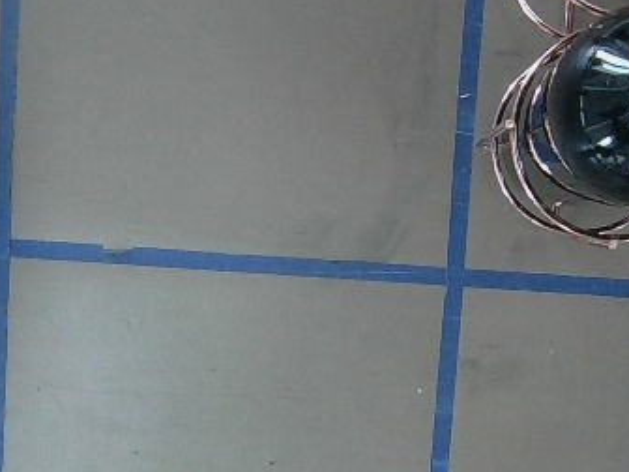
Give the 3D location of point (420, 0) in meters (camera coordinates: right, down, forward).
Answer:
(0.056, -0.123, 0.458)

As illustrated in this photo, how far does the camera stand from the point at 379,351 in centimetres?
46.9

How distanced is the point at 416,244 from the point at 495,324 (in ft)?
0.202

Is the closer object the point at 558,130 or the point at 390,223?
the point at 558,130

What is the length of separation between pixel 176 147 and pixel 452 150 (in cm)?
14.7

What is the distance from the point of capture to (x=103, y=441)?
0.485 metres

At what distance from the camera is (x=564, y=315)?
1.507 ft

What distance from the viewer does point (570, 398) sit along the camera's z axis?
0.461m

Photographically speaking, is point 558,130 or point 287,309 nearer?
point 558,130

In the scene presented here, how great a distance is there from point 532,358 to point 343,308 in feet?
0.351

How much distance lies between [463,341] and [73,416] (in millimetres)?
218

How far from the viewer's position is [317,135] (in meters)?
0.466

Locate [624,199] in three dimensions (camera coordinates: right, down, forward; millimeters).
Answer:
(110, -13, 301)

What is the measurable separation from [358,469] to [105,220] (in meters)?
0.193

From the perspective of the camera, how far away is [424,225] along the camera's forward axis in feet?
1.521

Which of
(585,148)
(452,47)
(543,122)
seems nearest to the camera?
(585,148)

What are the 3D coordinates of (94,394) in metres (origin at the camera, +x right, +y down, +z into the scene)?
(-0.120, 0.087, 0.484)

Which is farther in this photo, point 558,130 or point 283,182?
point 283,182

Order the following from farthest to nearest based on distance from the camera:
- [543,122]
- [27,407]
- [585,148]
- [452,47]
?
[27,407] > [452,47] > [543,122] > [585,148]

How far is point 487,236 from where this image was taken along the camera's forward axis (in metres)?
0.461

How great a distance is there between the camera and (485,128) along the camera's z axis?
458 millimetres

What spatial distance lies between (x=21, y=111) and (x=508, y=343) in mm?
289

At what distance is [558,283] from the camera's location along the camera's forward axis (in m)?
0.459
